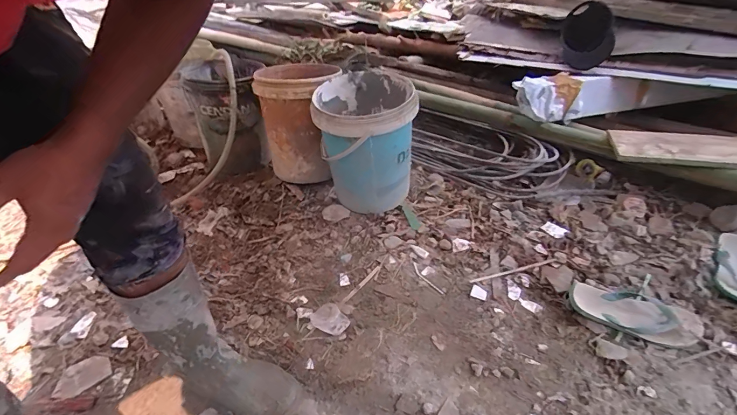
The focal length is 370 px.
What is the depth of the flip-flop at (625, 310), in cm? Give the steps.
Edge pixels: (568, 292), (699, 339)
Actual size ≈ 32.6 cm
Apparent size = √((699 - 568)² + (339 - 292)²) = 139 px
Depth = focal length × actual size / apparent size = 370 × 32.6 / 139 = 86.8 cm
